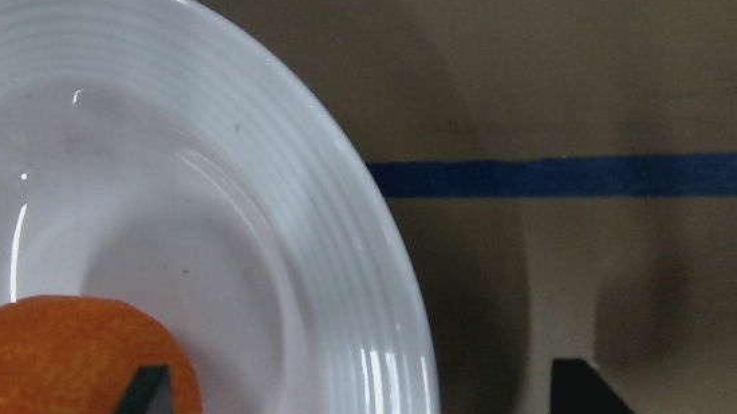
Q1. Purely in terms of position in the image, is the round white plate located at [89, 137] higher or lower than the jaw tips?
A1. The round white plate located at [89, 137] is higher in the image.

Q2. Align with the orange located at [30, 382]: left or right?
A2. The answer is left.

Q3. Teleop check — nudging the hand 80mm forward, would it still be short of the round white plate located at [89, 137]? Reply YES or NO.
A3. NO

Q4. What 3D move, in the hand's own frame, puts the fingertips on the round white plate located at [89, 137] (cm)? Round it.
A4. Measured from the fingertips in the gripper's own frame, the round white plate located at [89, 137] lies 8cm left, 6cm up and 4cm forward.

